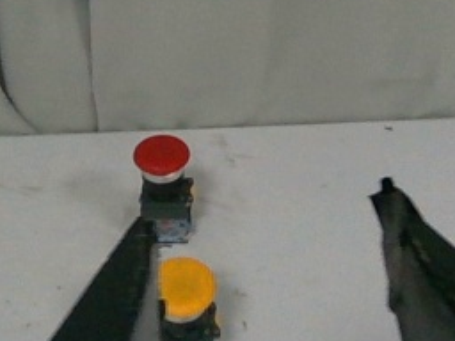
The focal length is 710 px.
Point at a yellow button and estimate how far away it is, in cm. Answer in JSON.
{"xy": [187, 279], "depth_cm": 38.7}
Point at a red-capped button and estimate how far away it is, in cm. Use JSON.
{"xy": [162, 155], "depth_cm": 47.6}
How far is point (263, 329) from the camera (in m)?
0.45
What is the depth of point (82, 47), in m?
0.55
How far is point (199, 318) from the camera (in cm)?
38.7
